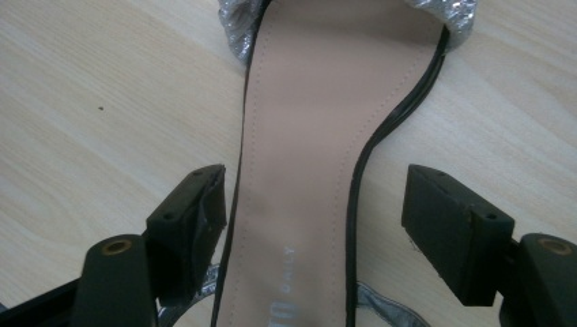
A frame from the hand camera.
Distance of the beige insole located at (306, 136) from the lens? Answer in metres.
That's 0.140 m.
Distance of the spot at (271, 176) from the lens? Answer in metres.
That's 0.141 m.
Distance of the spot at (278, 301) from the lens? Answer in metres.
That's 0.135 m.
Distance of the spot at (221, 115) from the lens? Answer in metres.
That's 0.157 m.
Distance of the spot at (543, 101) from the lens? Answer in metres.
That's 0.137 m.
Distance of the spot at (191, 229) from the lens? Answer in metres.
That's 0.072 m.
